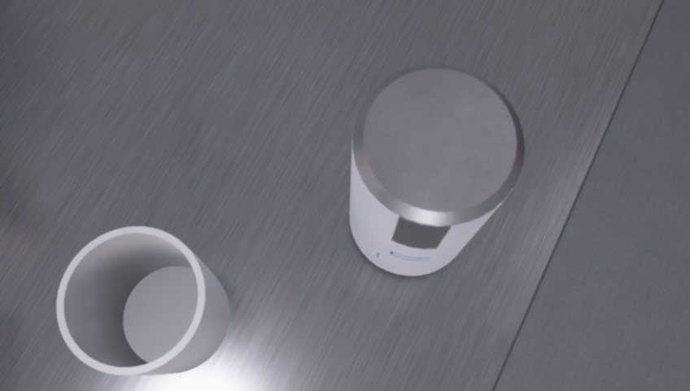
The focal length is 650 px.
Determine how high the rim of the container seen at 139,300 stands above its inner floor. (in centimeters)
7.1
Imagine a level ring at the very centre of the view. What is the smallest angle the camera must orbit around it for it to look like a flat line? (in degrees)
74
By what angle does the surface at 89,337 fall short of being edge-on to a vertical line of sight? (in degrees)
1
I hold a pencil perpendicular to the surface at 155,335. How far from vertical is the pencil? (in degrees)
0
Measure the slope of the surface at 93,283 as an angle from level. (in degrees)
89
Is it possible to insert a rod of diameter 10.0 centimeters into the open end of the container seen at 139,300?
nope
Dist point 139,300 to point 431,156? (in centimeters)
18.9
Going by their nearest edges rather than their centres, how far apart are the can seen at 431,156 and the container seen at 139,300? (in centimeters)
7.3
